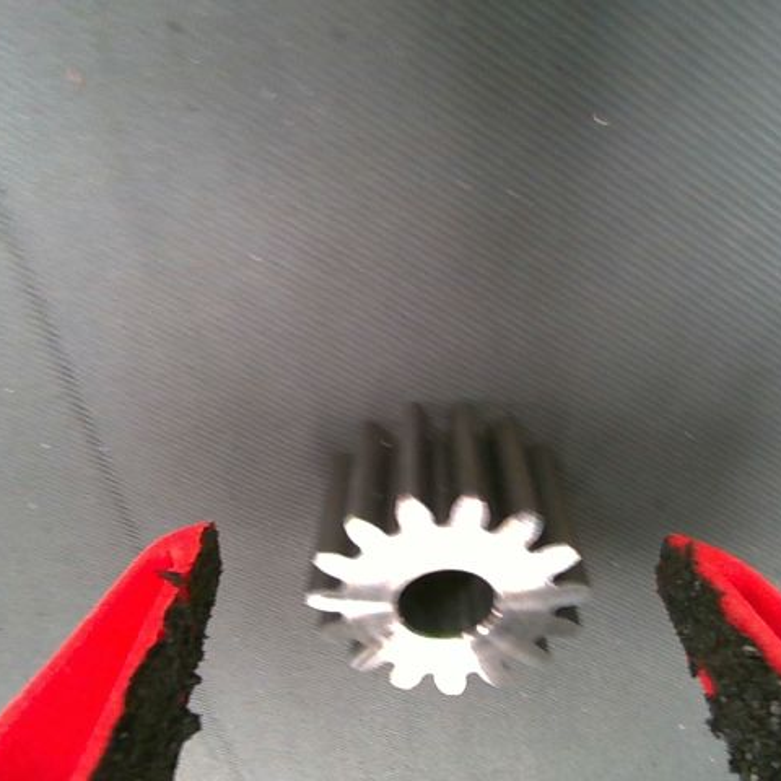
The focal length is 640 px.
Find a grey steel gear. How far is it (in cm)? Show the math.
Position in the image: (449, 581)
Edge pixels: (326, 522), (584, 583)
Apparent span = sqrt((584 - 326)**2 + (583 - 522)**2) = 265 px
Actual span ~ 4.0 cm
Distance from the camera = focal length * actual span / apparent span = 640 * 4.0 / 265 = 9.7 cm
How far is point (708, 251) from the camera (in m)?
0.091
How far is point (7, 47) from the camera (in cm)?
8.1
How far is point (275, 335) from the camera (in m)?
0.100
